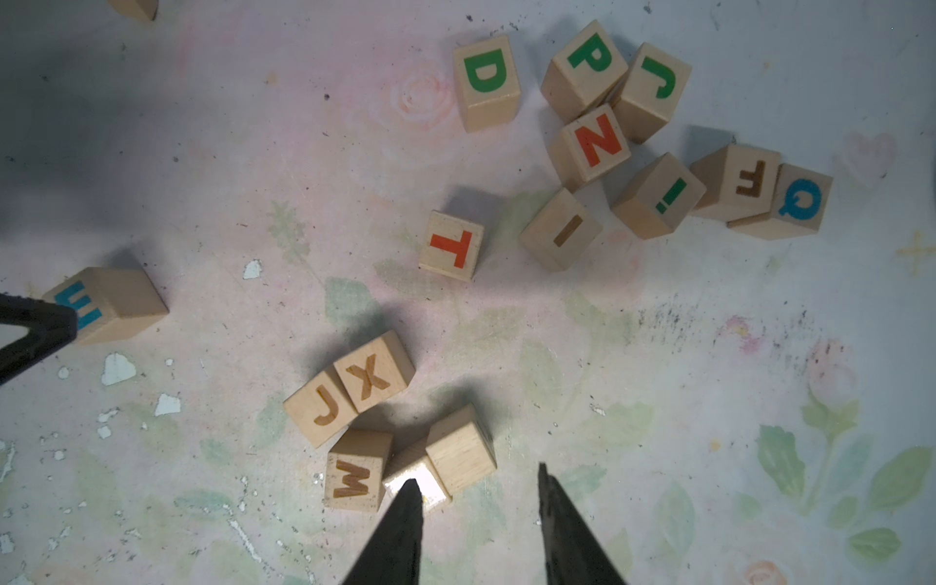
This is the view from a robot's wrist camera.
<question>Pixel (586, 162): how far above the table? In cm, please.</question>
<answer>2.9</answer>
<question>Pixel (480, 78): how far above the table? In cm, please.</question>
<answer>3.0</answer>
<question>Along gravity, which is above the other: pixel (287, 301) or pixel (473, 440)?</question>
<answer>pixel (473, 440)</answer>
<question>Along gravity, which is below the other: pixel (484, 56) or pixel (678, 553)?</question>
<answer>pixel (678, 553)</answer>
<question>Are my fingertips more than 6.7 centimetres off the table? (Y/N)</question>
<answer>Y</answer>
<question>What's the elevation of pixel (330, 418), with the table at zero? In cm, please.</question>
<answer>2.9</answer>
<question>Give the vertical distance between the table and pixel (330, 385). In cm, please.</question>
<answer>3.0</answer>
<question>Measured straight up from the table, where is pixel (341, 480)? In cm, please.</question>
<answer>2.9</answer>
